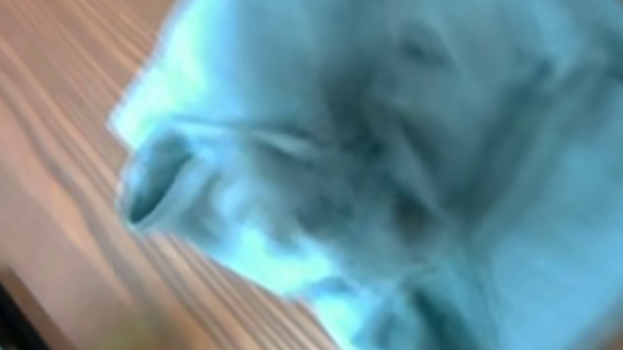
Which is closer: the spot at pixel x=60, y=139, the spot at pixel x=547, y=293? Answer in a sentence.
I'd say the spot at pixel x=547, y=293.
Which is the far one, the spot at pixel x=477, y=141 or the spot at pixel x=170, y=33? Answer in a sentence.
The spot at pixel x=170, y=33, it's more distant.
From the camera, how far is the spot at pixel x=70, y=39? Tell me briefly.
About 15.6 inches.
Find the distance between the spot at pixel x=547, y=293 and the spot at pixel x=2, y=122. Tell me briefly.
Straight line: 15.2 inches.
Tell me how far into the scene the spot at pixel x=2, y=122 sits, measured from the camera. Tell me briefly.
Depth: 18.0 inches.
